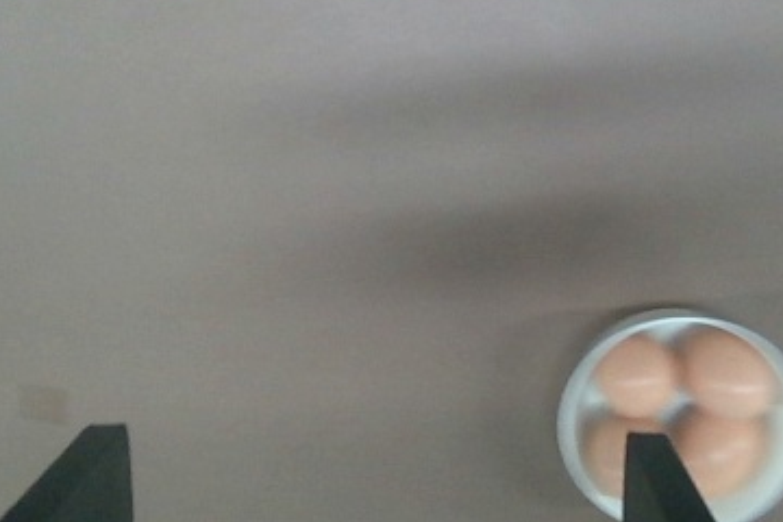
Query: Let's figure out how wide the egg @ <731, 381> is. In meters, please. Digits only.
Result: 0.043
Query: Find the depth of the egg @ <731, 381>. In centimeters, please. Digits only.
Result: 41.1
